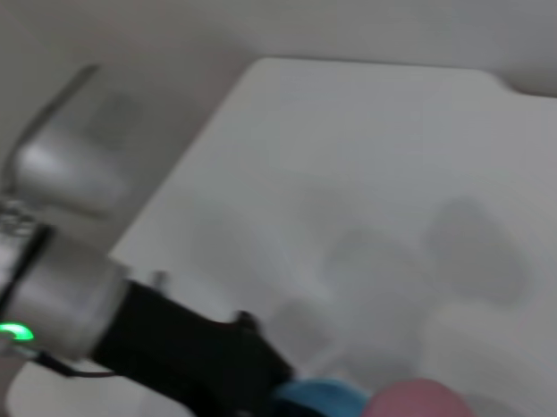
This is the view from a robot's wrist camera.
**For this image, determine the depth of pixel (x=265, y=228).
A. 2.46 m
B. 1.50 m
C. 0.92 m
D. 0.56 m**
D. 0.56 m

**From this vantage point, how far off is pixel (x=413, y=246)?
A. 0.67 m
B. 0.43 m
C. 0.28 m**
B. 0.43 m

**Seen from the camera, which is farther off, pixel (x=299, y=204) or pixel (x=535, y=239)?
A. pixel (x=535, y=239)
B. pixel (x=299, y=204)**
B. pixel (x=299, y=204)

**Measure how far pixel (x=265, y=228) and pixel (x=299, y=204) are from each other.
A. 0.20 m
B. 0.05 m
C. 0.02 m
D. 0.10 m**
B. 0.05 m

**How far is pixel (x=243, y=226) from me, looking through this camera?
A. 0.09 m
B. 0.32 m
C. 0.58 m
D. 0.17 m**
C. 0.58 m

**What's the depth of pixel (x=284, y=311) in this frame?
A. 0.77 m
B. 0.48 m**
B. 0.48 m

